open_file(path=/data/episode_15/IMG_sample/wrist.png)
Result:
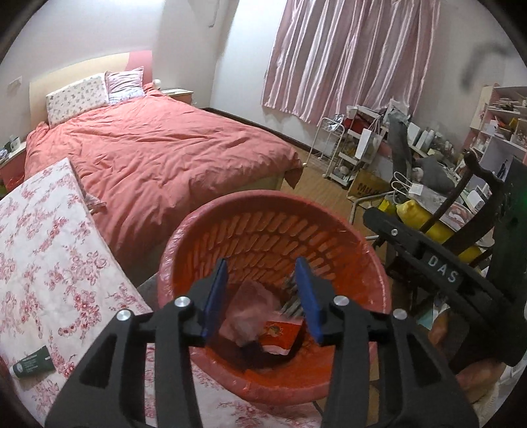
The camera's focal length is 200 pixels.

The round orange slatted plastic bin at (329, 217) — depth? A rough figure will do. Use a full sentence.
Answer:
The estimated depth of the round orange slatted plastic bin at (329, 217) from the camera is 29 cm.
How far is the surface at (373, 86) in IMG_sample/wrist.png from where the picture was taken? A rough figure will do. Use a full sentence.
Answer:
The scene depth at the surface at (373, 86) in IMG_sample/wrist.png is 148 cm.
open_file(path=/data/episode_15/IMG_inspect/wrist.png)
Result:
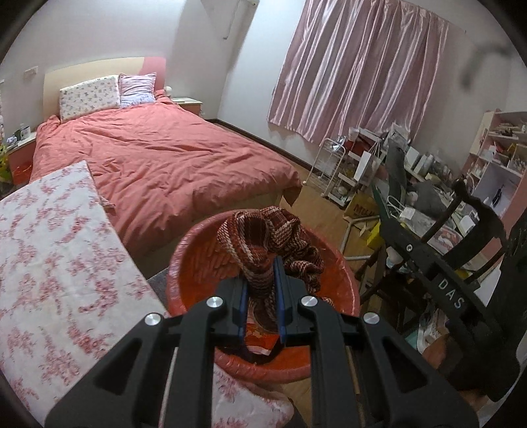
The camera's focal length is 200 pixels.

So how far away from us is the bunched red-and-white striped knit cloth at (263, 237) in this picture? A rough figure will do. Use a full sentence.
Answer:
The range from the camera to the bunched red-and-white striped knit cloth at (263, 237) is 11 cm.
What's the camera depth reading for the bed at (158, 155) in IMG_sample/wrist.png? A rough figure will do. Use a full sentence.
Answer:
Relative to the camera, the bed at (158, 155) in IMG_sample/wrist.png sits at a depth of 78 cm.
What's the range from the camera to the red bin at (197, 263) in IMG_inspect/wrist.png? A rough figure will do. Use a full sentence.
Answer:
In camera coordinates, the red bin at (197, 263) in IMG_inspect/wrist.png has a depth of 31 cm.
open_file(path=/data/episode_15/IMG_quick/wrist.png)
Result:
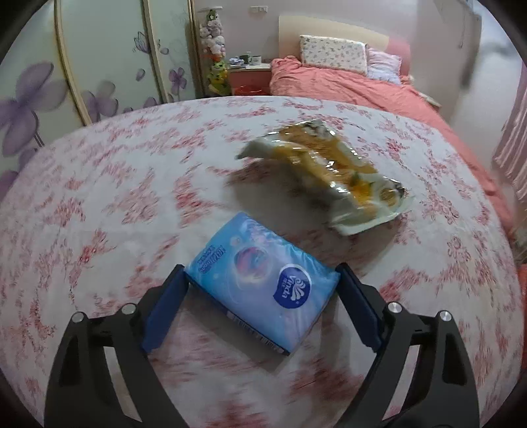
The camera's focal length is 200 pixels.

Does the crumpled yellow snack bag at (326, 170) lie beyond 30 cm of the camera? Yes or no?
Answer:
No
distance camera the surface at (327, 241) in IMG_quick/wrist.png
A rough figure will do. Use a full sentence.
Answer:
The surface at (327, 241) in IMG_quick/wrist.png is at a depth of 14 cm.
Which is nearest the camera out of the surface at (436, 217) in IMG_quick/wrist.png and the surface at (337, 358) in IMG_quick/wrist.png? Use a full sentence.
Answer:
The nearer to the camera, of the surface at (436, 217) in IMG_quick/wrist.png and the surface at (337, 358) in IMG_quick/wrist.png, is the surface at (337, 358) in IMG_quick/wrist.png.
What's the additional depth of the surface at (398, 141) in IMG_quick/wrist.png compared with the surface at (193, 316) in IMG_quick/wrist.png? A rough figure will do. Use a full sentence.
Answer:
Subtracting the depth of the surface at (193, 316) in IMG_quick/wrist.png from that of the surface at (398, 141) in IMG_quick/wrist.png gives 12 cm.
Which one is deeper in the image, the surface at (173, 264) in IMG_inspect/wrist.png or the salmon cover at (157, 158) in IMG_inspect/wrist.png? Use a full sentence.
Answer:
When the salmon cover at (157, 158) in IMG_inspect/wrist.png and the surface at (173, 264) in IMG_inspect/wrist.png are compared by camera distance, the farther is the salmon cover at (157, 158) in IMG_inspect/wrist.png.
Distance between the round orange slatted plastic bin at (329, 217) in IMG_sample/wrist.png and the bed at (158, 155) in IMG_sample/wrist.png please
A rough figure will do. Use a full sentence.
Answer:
In the real scene, the round orange slatted plastic bin at (329, 217) in IMG_sample/wrist.png and the bed at (158, 155) in IMG_sample/wrist.png are separated by 78 cm, point to point.
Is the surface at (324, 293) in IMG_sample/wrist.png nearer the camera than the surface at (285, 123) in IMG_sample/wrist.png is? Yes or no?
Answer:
Yes
